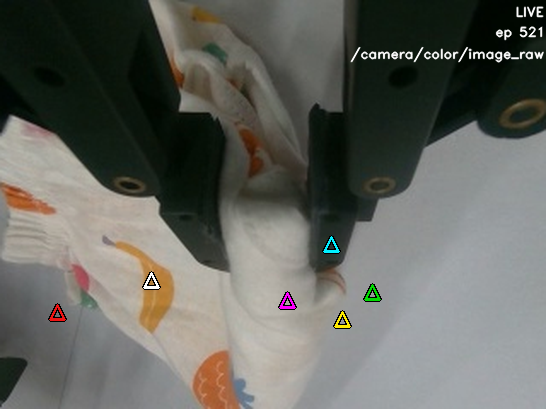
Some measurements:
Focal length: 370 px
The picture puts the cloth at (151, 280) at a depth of 13.1 centimeters.
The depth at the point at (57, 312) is 22.5 centimeters.
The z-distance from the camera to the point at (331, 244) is 8.8 centimeters.
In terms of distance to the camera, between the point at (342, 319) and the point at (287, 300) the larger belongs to the point at (342, 319).
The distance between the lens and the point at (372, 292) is 13.5 centimeters.
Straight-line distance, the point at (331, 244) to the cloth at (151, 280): 7.3 centimeters.
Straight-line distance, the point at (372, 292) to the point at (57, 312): 18.8 centimeters.
